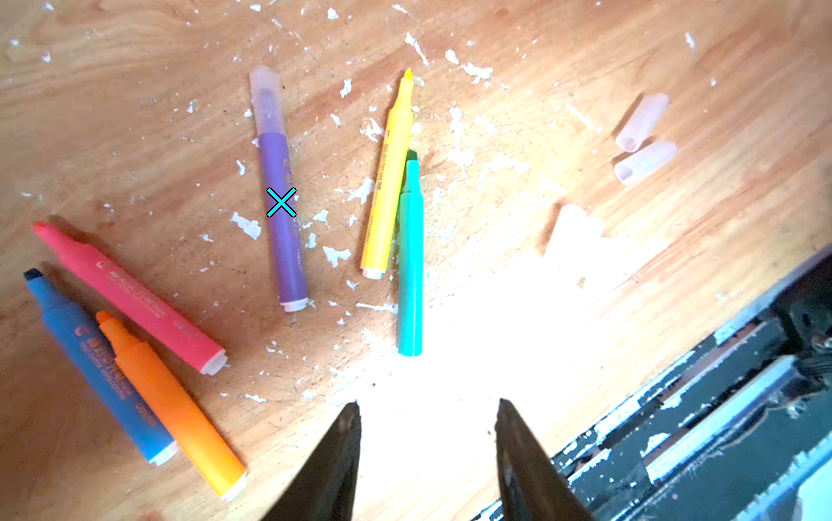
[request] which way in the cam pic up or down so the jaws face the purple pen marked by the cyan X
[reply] Up
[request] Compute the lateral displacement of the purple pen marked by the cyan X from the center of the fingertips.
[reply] Left: 8.1 cm
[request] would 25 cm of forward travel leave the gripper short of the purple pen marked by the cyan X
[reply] No
